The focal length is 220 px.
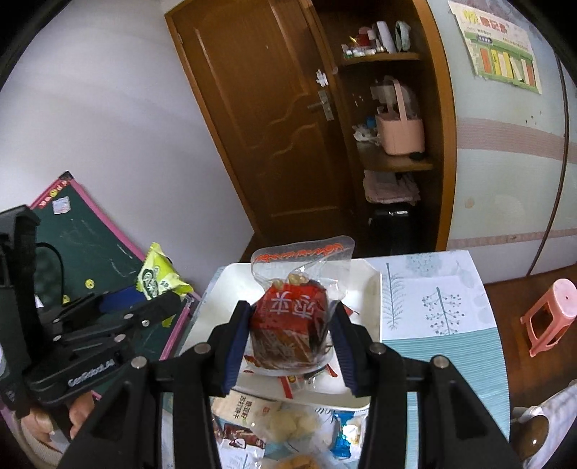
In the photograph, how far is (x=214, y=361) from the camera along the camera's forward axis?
6.8cm

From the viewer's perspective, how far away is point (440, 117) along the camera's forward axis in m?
0.481

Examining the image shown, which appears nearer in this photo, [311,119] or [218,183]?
[311,119]

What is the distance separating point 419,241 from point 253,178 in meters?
1.167

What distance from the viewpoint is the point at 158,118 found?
881mm

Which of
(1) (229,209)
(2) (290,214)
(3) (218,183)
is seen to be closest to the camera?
(3) (218,183)

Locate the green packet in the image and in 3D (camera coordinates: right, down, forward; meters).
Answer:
(158, 277), at (-0.109, 0.025, 0.160)

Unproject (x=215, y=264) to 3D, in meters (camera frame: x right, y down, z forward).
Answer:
(-0.468, 0.102, 1.354)

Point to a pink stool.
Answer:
(552,313)

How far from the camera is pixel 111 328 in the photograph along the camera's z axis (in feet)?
0.308

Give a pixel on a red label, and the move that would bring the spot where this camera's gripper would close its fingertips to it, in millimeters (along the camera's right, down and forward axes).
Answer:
(288, 325), offset (-1, -3, -38)

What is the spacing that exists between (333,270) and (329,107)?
1277mm

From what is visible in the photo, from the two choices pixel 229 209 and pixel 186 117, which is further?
pixel 229 209

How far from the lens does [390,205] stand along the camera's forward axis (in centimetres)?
101.5

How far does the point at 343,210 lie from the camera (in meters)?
1.542

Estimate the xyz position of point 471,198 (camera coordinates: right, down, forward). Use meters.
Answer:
(0.708, -0.191, 0.623)

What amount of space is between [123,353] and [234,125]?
1.492 meters

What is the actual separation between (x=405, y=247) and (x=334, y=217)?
618mm

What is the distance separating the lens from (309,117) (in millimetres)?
1143

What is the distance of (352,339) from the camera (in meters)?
0.080
